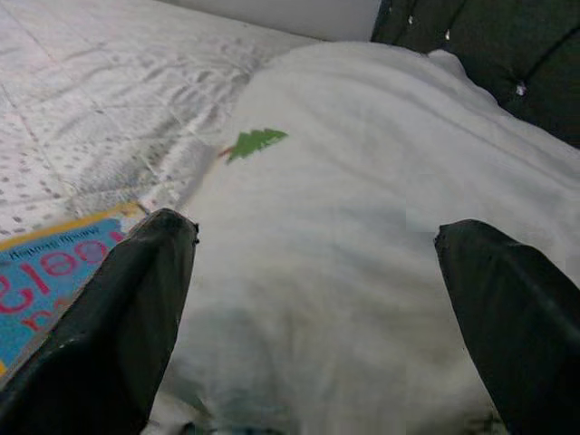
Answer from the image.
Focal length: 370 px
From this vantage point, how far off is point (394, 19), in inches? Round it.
Roughly 39 in from the viewpoint.

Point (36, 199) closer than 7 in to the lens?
no

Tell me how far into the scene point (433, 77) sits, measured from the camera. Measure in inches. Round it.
Looks like 13 in.

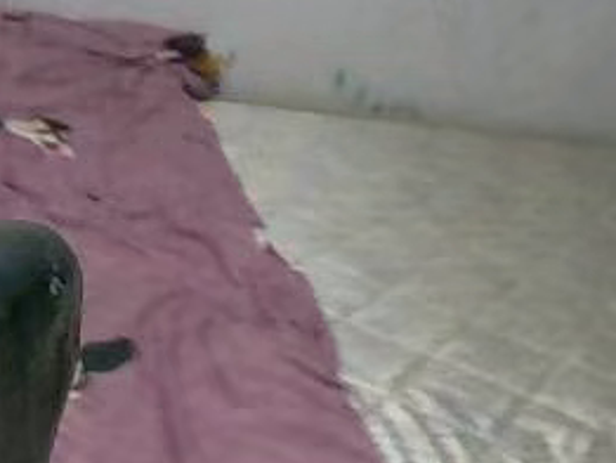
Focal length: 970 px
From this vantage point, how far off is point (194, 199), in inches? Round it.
Roughly 41 in from the viewpoint.

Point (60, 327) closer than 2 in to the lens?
no

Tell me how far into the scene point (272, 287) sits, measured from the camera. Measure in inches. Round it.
Looks like 36 in.

